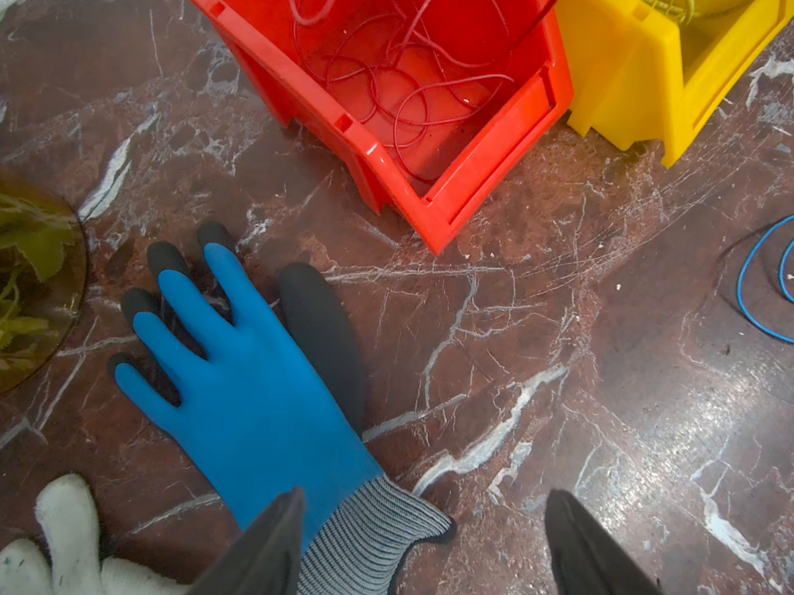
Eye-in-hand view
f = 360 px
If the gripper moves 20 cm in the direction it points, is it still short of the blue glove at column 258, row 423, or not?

no

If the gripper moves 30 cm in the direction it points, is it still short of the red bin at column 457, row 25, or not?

no

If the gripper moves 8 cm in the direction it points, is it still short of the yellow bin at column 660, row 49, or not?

yes

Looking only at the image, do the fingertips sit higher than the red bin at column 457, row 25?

No.

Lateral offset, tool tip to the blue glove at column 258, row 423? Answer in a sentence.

For the fingers to line up with the blue glove at column 258, row 423, the hand should shift 8.6 cm to the left.

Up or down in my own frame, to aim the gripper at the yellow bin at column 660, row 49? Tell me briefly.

It's up in the gripper's frame.

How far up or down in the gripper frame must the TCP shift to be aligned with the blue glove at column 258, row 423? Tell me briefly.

It's 4.8 cm down in the gripper's frame.

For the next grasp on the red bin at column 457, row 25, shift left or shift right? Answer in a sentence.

To line up with the red bin at column 457, row 25, the gripper must shift right.

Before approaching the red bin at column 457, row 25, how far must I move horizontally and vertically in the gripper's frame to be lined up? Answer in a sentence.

The gripper should go 2.2 cm to the right and 13.3 cm up.

